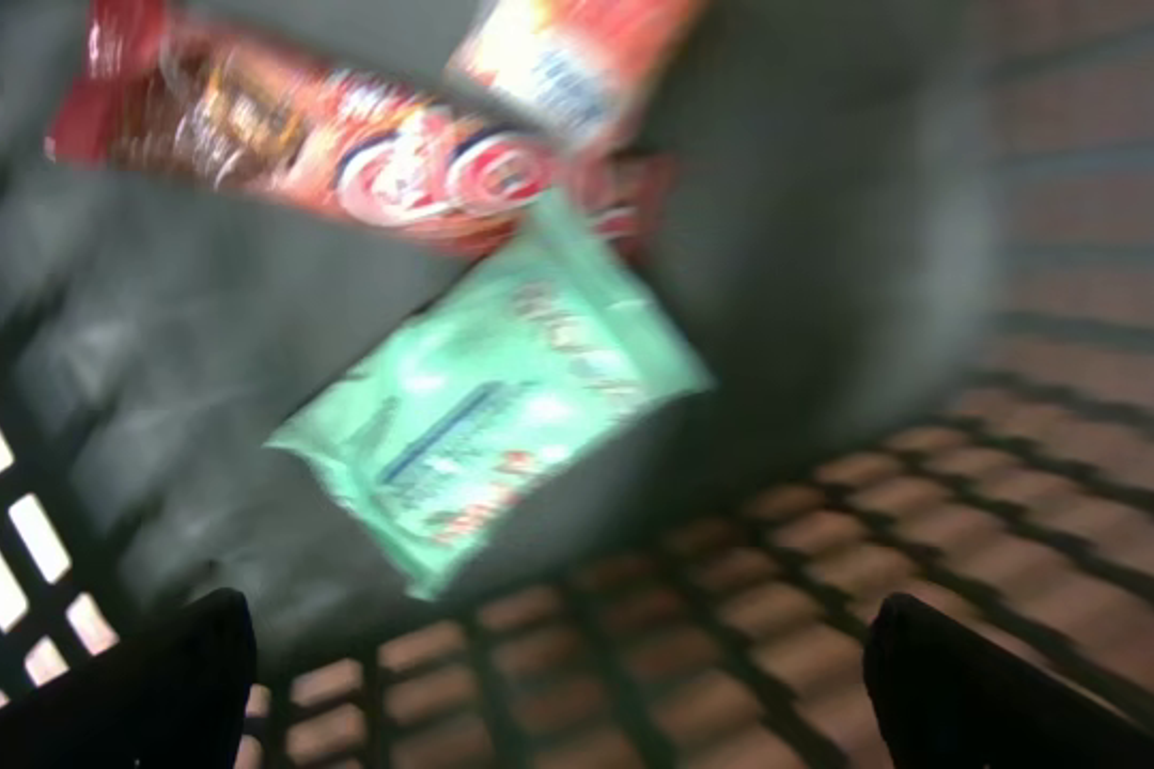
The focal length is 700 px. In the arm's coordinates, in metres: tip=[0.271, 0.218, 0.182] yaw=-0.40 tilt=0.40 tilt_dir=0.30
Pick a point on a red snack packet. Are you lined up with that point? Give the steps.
Red snack packet: pixel (295, 129)
Going straight down, the gripper lands at: (422, 408)
Gap right in the picture ≈ -0.033 m
Gap up in the picture ≈ 0.085 m
Picture right, in the arm's axes = (cos(yaw), sin(yaw)) = (cos(-0.40), sin(-0.40)) = (0.921, -0.389)
Picture up, in the arm's axes = (-sin(yaw), cos(yaw)) = (0.389, 0.921)
Move = gap right * picture right + gap up * picture up = -0.033 * (0.921, -0.389) + 0.085 * (0.389, 0.921) = (0.003, 0.091) m
Target = tip + move = (0.271, 0.218) + (0.003, 0.091) = (0.274, 0.309) m
Length of the move = sqrt(0.003^2 + 0.091^2) = 0.091 m
Lined up (within 0.02 m)? 0.091 >= 0.02, so no
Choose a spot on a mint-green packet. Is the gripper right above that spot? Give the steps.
Mint-green packet: pixel (488, 396)
Going straight down, the gripper lands at: (422, 408)
Gap right in the picture ≈ 0.021 m
Gap up in the picture ≈ 0.004 m
Picture right, in the arm's axes = (cos(yaw), sin(yaw)) = (cos(-0.40), sin(-0.40)) = (0.921, -0.389)
Picture up, in the arm's axes = (-sin(yaw), cos(yaw)) = (0.389, 0.921)
Move = gap right * picture right + gap up * picture up = 0.021 * (0.921, -0.389) + 0.004 * (0.389, 0.921) = (0.021, -0.004) m
Target = tip + move = (0.271, 0.218) + (0.021, -0.004) = (0.292, 0.214) m
Length of the move = sqrt(0.021^2 + (-0.004)^2) = 0.021 m
Lined up (within 0.02 m)? 0.021 >= 0.02, so no
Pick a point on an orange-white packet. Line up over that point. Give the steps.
Orange-white packet: pixel (573, 54)
Going straight down, the gripper lands at: (422, 408)
Gap right in the picture ≈ 0.052 m
Gap up in the picture ≈ 0.111 m
Picture right, in the arm's axes = (cos(yaw), sin(yaw)) = (cos(-0.40), sin(-0.40)) = (0.921, -0.389)
Picture up, in the arm's axes = (-sin(yaw), cos(yaw)) = (0.389, 0.921)
Move = gap right * picture right + gap up * picture up = 0.052 * (0.921, -0.389) + 0.111 * (0.389, 0.921) = (0.091, 0.082) m
Target = tip + move = (0.271, 0.218) + (0.091, 0.082) = (0.362, 0.300) m
Length of the move = sqrt(0.091^2 + 0.082^2) = 0.122 m
Lined up before the move (within 0.02 m)? 0.122 >= 0.02, so no
